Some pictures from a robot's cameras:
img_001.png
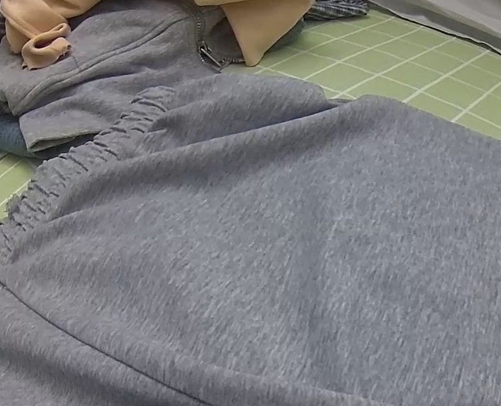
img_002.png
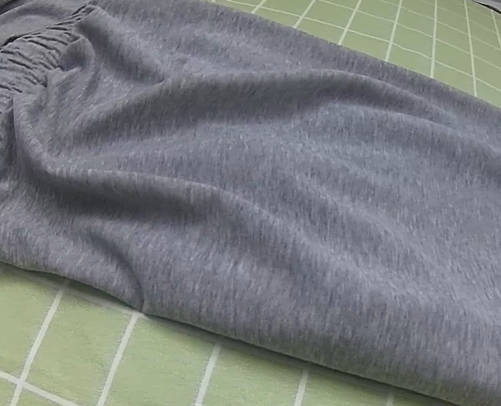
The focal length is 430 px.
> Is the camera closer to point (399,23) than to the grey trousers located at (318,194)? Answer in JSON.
{"answer": false}
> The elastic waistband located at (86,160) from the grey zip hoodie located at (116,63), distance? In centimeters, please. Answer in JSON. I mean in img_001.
{"answer_cm": 10.1}
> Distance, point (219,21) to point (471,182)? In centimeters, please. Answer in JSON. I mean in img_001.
{"answer_cm": 25.3}
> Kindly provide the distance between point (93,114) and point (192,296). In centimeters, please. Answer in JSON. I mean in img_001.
{"answer_cm": 18.6}
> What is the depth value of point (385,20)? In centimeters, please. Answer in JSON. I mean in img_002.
{"answer_cm": 36.9}
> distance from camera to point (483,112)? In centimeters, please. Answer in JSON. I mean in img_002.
{"answer_cm": 27.7}
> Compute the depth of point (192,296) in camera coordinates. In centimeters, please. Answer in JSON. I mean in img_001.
{"answer_cm": 17.1}
